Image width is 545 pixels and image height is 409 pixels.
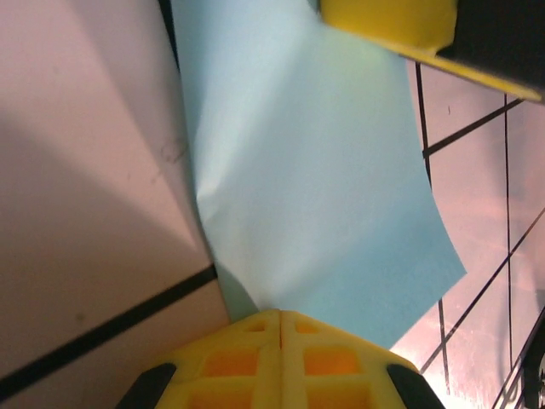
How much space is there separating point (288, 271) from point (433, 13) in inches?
2.85

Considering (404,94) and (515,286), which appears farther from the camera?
(515,286)

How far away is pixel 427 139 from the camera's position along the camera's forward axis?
0.142 meters

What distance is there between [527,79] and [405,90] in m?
0.059

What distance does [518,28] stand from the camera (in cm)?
6.9

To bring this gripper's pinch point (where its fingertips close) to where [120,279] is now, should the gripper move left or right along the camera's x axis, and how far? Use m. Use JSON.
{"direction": "left", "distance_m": 0.032}

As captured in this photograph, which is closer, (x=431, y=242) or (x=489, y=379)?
(x=431, y=242)

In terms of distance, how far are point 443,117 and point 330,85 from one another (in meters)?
0.076

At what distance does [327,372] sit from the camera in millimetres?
74

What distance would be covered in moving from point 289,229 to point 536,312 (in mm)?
312

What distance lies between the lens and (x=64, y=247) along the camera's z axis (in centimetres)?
6.1

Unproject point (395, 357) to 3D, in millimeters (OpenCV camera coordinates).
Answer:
(25, 30, 68)

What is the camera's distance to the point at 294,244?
0.098 metres

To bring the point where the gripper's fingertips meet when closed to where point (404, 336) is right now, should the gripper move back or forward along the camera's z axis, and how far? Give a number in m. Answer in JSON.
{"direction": "forward", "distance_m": 0.051}

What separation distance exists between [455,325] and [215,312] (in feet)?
0.504

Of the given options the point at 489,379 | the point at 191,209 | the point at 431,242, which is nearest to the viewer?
the point at 191,209

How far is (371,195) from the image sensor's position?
0.121 meters

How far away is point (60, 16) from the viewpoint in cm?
5.8

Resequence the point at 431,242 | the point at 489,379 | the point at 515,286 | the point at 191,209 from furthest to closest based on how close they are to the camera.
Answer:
the point at 515,286
the point at 489,379
the point at 431,242
the point at 191,209

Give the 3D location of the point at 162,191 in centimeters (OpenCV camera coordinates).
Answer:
(-2.3, -0.3, 7.2)

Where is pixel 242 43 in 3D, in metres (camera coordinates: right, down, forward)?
(-0.007, -0.040, 0.081)

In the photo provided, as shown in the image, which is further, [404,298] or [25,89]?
[404,298]

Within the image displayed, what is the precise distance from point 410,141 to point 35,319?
0.130m

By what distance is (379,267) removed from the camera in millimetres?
127

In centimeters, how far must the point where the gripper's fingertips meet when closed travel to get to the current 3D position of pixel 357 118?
7.1

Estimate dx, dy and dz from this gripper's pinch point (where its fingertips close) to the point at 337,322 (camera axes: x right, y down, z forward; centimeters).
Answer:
(2.1, 0.5, 2.0)

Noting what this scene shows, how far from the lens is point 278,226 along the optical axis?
94 mm
